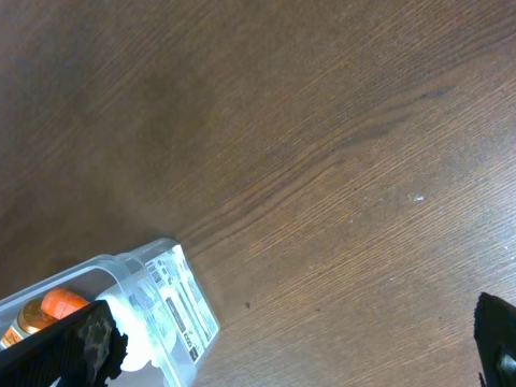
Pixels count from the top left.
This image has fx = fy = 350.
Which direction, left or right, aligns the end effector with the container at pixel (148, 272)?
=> left
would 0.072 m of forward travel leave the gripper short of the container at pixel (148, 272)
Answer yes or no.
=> yes
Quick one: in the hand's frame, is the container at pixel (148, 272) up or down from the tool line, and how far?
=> down 0.101 m
